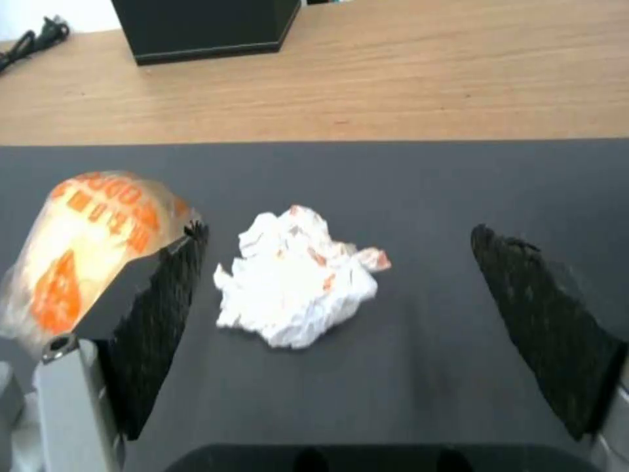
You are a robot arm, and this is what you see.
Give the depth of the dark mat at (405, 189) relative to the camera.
Estimated at 0.212 m.
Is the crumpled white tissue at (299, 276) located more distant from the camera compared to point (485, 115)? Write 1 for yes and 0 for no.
0
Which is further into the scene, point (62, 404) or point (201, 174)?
Point (201, 174) is further.
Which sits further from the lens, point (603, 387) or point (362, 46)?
I think point (362, 46).
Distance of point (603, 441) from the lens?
Somewhere near 0.072 m.
